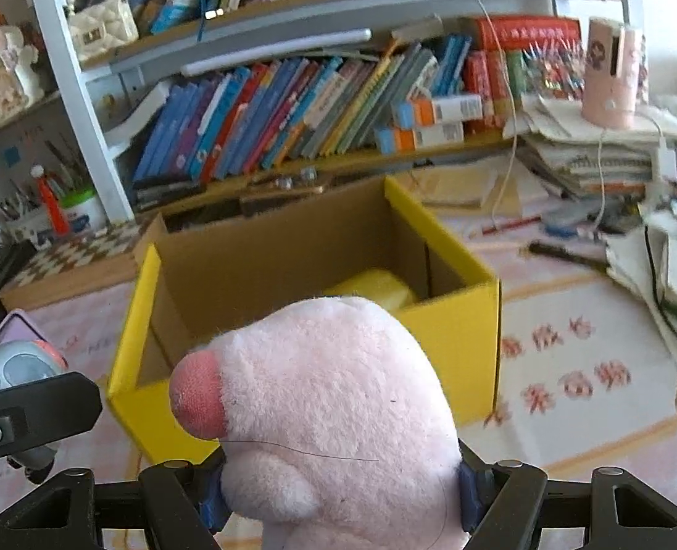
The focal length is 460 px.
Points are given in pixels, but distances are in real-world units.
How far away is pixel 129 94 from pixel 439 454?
0.996 m

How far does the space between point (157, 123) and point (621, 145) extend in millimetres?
736

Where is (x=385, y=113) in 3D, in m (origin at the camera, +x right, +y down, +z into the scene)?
(0.079, -0.281, 0.761)

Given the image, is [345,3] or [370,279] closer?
[370,279]

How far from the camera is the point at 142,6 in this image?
0.620 metres

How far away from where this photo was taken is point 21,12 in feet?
2.113

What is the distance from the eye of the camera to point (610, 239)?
0.450m

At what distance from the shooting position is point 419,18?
756 millimetres

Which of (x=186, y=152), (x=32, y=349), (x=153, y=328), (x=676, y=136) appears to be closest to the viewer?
(x=32, y=349)

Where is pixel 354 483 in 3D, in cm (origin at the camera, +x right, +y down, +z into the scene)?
(0.3, 4.3, 8.9)

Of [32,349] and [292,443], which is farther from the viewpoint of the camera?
[32,349]

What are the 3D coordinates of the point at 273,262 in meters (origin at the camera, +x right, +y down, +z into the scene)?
(-0.063, -0.013, 0.444)

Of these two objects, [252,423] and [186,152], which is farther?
[186,152]

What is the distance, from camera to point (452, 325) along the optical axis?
10.23 inches

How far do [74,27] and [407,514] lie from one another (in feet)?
2.599

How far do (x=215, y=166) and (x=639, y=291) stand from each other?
0.679 m

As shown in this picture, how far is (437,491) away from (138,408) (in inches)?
7.86

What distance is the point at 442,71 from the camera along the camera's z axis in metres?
0.732

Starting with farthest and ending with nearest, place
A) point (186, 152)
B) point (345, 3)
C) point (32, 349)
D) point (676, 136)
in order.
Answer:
point (186, 152)
point (345, 3)
point (676, 136)
point (32, 349)

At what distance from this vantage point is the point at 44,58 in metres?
0.615

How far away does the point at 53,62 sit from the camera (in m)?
0.574

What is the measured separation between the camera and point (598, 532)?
57mm

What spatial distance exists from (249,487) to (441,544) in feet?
0.149
